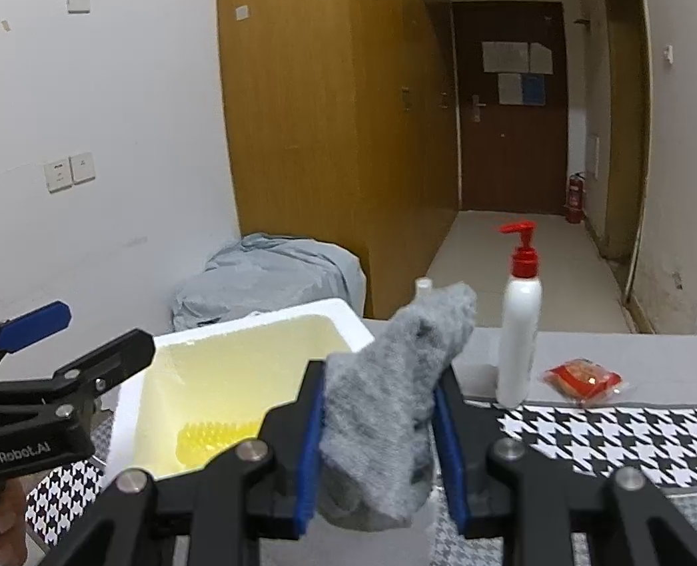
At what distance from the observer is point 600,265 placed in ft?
7.91

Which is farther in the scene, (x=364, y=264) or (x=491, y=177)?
(x=491, y=177)

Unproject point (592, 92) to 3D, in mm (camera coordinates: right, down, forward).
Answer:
(1943, -1526, 2592)

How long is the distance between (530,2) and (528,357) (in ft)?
12.38

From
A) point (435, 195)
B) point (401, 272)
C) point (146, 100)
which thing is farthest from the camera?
point (435, 195)

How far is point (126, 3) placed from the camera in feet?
3.12

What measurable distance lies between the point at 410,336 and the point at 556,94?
151.65 inches

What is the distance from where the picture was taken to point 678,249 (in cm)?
123.2

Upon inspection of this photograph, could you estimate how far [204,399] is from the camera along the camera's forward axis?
313 millimetres

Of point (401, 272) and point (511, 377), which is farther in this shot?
point (401, 272)

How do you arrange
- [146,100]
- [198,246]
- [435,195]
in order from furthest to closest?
[435,195], [198,246], [146,100]

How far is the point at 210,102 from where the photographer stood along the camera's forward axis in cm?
144.6

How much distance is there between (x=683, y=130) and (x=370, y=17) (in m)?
1.33

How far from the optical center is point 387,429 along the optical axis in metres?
0.09

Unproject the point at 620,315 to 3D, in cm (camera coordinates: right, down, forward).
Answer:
(144.5, 19.1, 183.5)

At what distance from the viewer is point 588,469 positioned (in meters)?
0.30

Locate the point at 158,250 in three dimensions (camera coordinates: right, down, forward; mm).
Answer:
(-663, -109, 1314)

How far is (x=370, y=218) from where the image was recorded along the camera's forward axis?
5.136 ft

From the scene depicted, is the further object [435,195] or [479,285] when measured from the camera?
[435,195]

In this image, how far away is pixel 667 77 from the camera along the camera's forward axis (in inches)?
46.09

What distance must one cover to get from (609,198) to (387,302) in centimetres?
177.6

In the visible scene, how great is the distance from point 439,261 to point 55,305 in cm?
266.2

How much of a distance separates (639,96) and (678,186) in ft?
3.93
